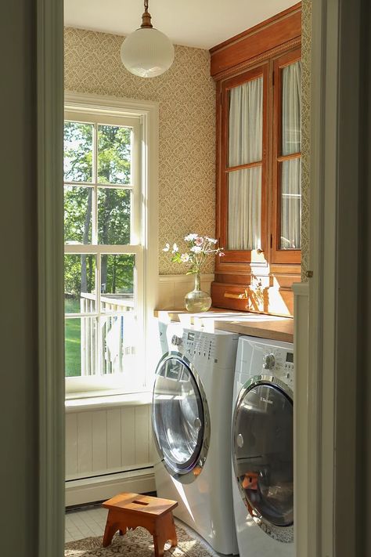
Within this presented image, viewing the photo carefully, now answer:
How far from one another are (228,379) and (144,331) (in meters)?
1.08

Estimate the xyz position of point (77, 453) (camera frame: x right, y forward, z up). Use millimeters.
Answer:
(-606, 3678, -975)

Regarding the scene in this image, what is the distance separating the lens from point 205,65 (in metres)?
4.20

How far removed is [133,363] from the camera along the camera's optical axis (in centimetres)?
404

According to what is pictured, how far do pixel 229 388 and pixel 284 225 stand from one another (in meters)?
1.04

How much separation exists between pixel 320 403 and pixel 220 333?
1.25 metres

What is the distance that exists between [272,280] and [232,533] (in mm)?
1375

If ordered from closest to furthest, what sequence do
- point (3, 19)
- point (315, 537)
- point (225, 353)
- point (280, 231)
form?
point (3, 19) < point (315, 537) < point (225, 353) < point (280, 231)

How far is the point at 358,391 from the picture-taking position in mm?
1893

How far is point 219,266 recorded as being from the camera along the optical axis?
13.9ft

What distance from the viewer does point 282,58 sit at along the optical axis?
362cm

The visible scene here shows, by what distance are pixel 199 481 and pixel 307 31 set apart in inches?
83.6

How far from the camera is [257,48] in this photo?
377 centimetres

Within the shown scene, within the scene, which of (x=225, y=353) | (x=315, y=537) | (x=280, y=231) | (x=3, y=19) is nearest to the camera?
(x=3, y=19)

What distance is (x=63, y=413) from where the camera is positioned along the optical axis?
1.44 m

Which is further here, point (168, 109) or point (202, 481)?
point (168, 109)

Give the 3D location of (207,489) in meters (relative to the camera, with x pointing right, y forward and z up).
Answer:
(0.10, 3.15, -1.01)

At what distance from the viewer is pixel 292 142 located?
3.56 m

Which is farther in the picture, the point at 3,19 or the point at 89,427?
the point at 89,427

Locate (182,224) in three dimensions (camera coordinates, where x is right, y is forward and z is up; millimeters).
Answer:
(-17, 4152, 341)

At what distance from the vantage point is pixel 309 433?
1936 mm

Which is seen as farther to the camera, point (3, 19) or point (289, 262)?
point (289, 262)

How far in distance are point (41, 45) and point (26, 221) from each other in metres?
0.37
